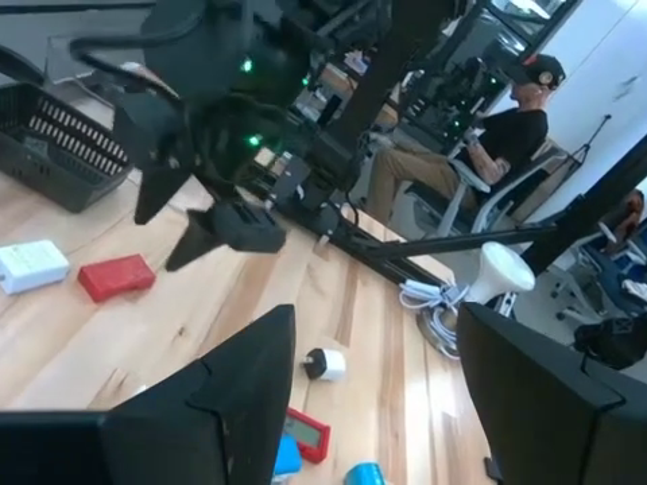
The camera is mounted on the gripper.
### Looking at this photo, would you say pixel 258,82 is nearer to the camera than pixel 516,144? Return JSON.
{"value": true}

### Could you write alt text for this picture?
A robot gripper hovers over a wooden table scattered with small objects, while a person in a black cap sits in the background.

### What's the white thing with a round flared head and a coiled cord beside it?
A white lamp, by the look of it

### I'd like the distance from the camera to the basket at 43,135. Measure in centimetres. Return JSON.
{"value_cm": 53}

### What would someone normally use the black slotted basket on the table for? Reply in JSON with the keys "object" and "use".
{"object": "black slotted basket", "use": "holding and organizing small items"}

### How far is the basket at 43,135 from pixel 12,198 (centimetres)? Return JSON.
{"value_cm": 12}

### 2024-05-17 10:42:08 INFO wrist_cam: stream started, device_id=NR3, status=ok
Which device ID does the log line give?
The log line gives the device ID as NR3.

